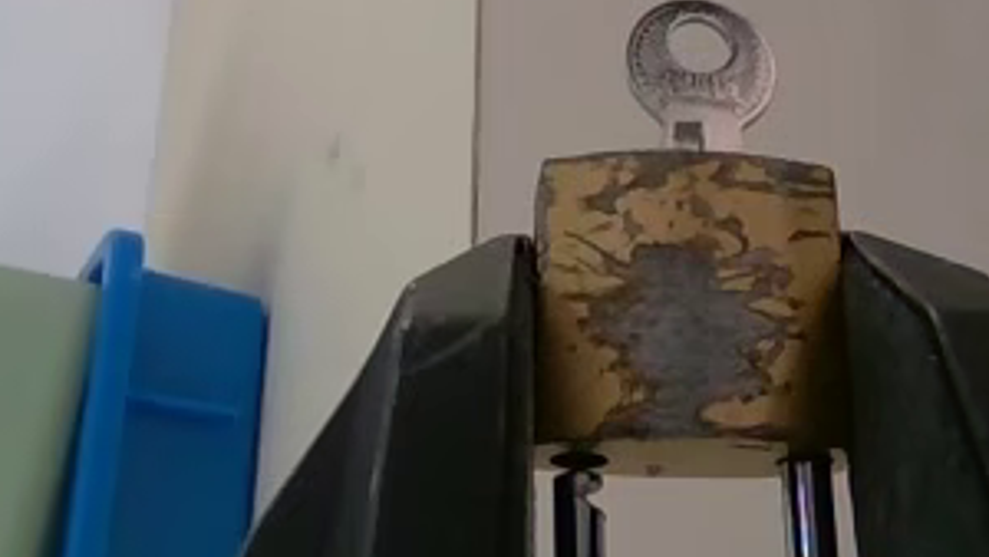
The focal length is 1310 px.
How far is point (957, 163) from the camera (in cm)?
18.8
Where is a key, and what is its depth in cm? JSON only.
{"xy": [690, 67], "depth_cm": 10.8}
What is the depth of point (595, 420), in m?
0.09
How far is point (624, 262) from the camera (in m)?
0.09
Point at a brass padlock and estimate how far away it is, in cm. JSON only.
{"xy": [684, 334], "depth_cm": 9.2}
